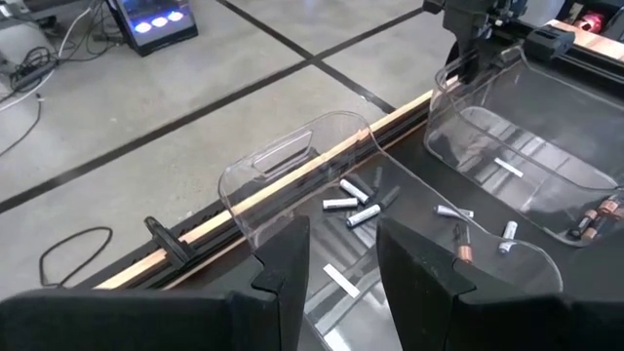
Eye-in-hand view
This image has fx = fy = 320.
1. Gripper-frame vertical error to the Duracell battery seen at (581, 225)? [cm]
It's 12.4 centimeters down in the gripper's frame.
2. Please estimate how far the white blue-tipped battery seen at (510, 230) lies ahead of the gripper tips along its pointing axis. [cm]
Looks like 22.2 centimeters.
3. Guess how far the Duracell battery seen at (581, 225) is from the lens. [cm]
Approximately 37.0 centimeters.
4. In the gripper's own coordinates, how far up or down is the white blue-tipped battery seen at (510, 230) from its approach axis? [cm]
It's 12.4 centimeters down in the gripper's frame.
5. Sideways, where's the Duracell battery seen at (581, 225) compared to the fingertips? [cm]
Something like 30.6 centimeters right.
